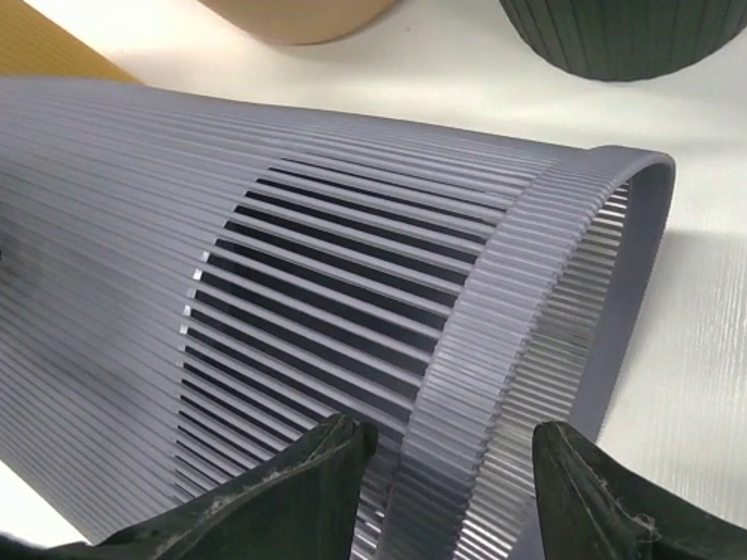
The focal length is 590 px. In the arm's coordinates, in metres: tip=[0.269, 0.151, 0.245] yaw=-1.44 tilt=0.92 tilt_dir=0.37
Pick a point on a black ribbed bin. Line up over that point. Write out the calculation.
Black ribbed bin: at (628, 30)
Spot straight below the gripper: (448, 427)
Error right in the picture ~ 0.043 m
Error up in the picture ~ 0.188 m
Picture right, in the arm's axes = (cos(yaw), sin(yaw)) = (cos(-1.44), sin(-1.44)) = (0.130, -0.991)
Picture up, in the arm's axes = (-sin(yaw), cos(yaw)) = (0.991, 0.130)
Move = error right * picture right + error up * picture up = 0.043 * (0.130, -0.991) + 0.188 * (0.991, 0.130) = (0.192, -0.018) m
Goal = tip + move = (0.269, 0.151) + (0.192, -0.018) = (0.461, 0.133) m
Length of the move = sqrt(0.192**2 + (-0.018)**2) = 0.193 m
Lined up before the move (within 0.02 m)? 0.193 >= 0.02, so no
